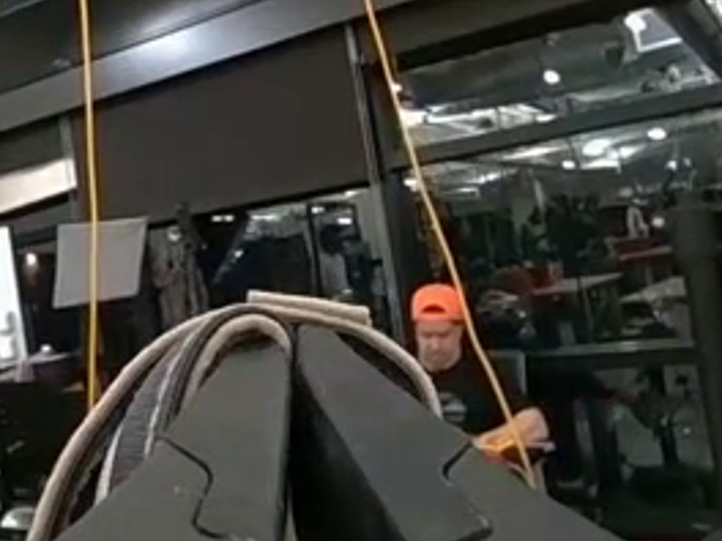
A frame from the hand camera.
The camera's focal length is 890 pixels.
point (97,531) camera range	2.3in
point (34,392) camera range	99.9in
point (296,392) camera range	3.6in
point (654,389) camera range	141.9in
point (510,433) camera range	105.2in
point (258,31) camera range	148.2in
